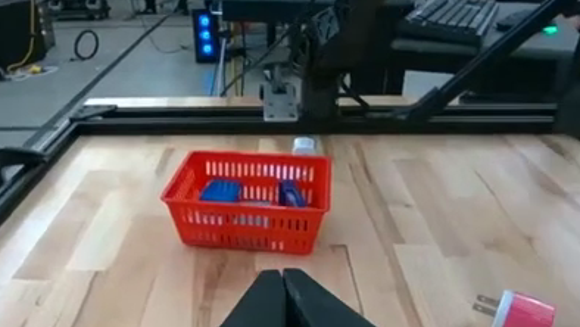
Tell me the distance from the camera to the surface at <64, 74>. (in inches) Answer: About 148.4 in
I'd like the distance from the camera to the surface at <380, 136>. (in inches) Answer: About 27.7 in
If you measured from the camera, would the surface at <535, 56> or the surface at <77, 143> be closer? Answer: The surface at <77, 143>
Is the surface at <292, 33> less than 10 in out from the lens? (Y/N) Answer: N
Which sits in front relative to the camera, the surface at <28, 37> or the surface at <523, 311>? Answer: The surface at <523, 311>
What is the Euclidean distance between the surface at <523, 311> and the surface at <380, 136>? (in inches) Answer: About 15.2 in
